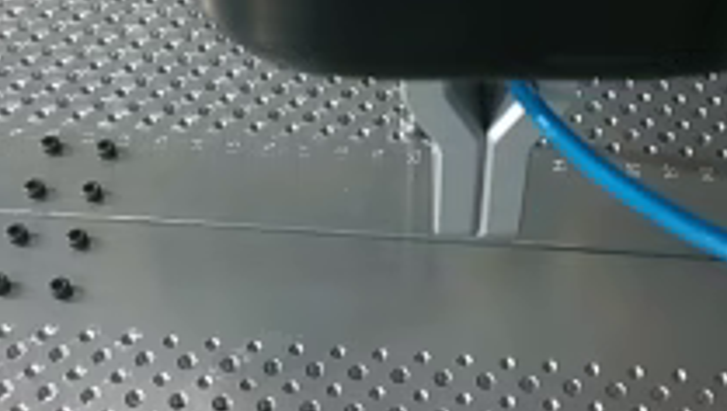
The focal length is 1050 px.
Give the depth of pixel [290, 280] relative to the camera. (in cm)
Pixel [290, 280] sits about 52.8 centimetres away.
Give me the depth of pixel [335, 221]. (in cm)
It's 55.0 centimetres away.
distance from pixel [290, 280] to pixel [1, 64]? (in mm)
My estimate is 232 millimetres.
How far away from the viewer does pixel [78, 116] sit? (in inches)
23.5 inches, roughly.
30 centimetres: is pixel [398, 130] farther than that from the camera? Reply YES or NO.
YES
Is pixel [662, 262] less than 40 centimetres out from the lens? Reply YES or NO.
NO
